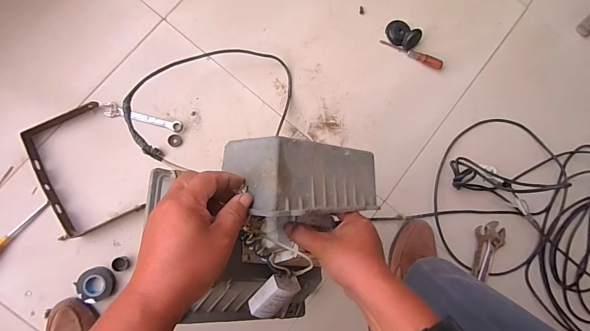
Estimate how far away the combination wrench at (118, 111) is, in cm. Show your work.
Edge pixels: (100, 106), (183, 125)
Real size across the view ~ 16.8 cm
Size in pixels = sqrt((183 - 100)**2 + (125 - 106)**2) = 85 px
Focal length ~ 330 px
Depth = focal length * real size / size in pixels = 330 * 16.8 / 85 = 65.2 cm
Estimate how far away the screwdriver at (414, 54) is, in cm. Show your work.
Edge pixels: (379, 41), (442, 66)
Real size across the view ~ 15.2 cm
Size in pixels = sqrt((442 - 379)**2 + (66 - 41)**2) = 68 px
Depth = focal length * real size / size in pixels = 330 * 15.2 / 68 = 73.8 cm
